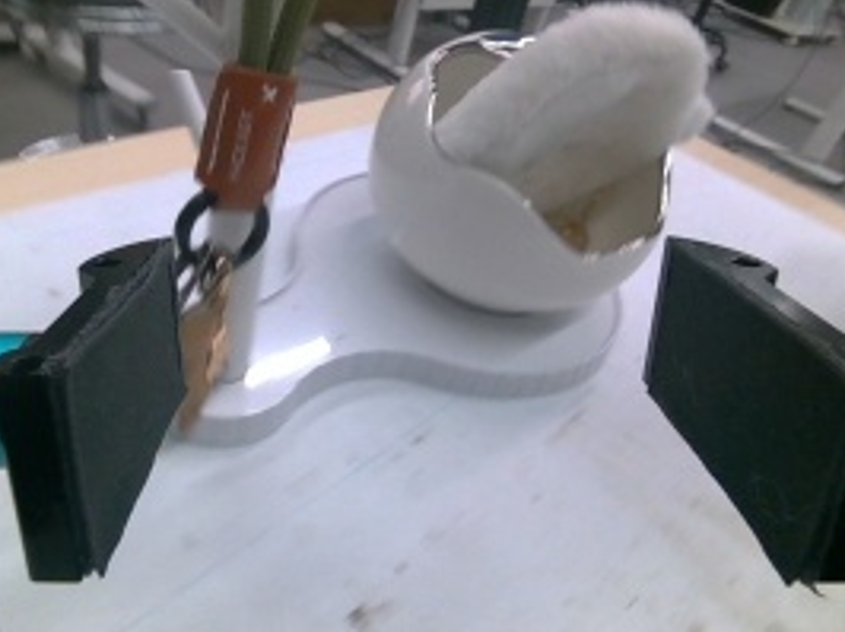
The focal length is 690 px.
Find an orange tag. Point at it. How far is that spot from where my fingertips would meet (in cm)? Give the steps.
Where the fingertips would meet: pixel (414, 322), depth: about 11.4 cm
Orange tag: pixel (249, 134), depth: about 18.8 cm
Ahead = object depth - fingertip depth = 18.8 - 11.4 = 7.4 cm
Right of the fingertips: about -3.9 cm
Down from the fingertips: about -4.6 cm
Straight-line distance = sqrt(ahead^2 + right^2 + down^2) = sqrt(7.4^2 + (-3.9)^2 + (-4.6)^2) = 9.5 cm
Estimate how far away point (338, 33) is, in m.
2.525
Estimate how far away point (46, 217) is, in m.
0.331
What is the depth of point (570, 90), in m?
0.242
